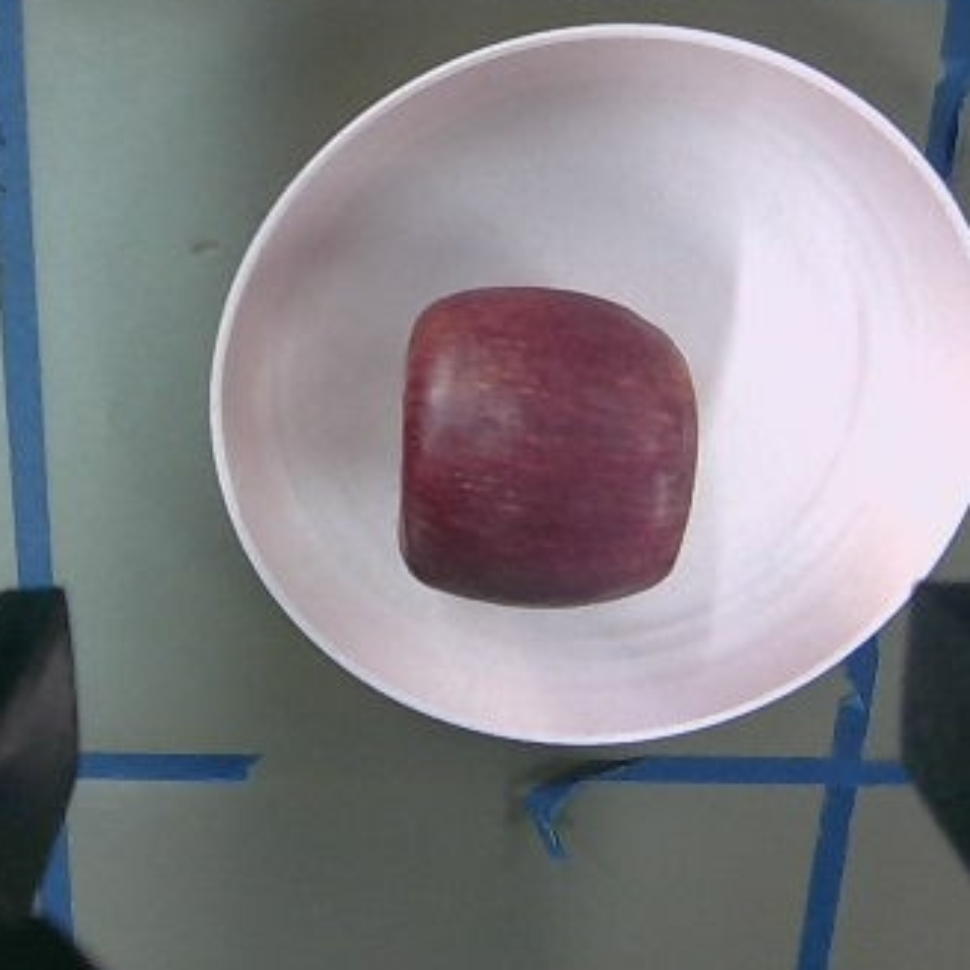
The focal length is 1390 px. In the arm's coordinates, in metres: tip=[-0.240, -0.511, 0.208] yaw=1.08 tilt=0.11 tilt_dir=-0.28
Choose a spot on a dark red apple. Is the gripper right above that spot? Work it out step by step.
Dark red apple: pixel (548, 421)
Spot straight below the gripper: (430, 195)
Offset right in the image ~ 0.022 m
Offset up in the image ~ -0.033 m
Image right, in the arm's axes = (cos(yaw), sin(yaw)) = (cos(1.08), sin(1.08)) = (0.471, 0.882)
Image up, in the arm's axes = (-sin(yaw), cos(yaw)) = (-0.882, 0.471)
Move = offset right * image right + offset up * image up = 0.022 * (0.471, 0.882) + (-0.033) * (-0.882, 0.471) = (0.039, 0.004) m
Goal = tip + move = (-0.240, -0.511) + (0.039, 0.004) = (-0.201, -0.507) m
Distance to move = sqrt(0.039**2 + 0.004**2) = 0.039 m
Lined up (within 0.02 m)? 0.039 >= 0.02, so no
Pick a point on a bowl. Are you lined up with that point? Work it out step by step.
Bowl: pixel (687, 175)
Spot straight below the gripper: (430, 195)
Offset right in the image ~ 0.064 m
Offset up in the image ~ 0.004 m
Image right, in the arm's axes = (cos(yaw), sin(yaw)) = (cos(1.08), sin(1.08)) = (0.471, 0.882)
Image up, in the arm's axes = (-sin(yaw), cos(yaw)) = (-0.882, 0.471)
Move = offset right * image right + offset up * image up = 0.064 * (0.471, 0.882) + 0.004 * (-0.882, 0.471) = (0.027, 0.058) m
Goal = tip + move = (-0.240, -0.511) + (0.027, 0.058) = (-0.213, -0.453) m
Distance to move = sqrt(0.027**2 + 0.058**2) = 0.064 m
Lined up (within 0.02 m)? 0.064 >= 0.02, so no
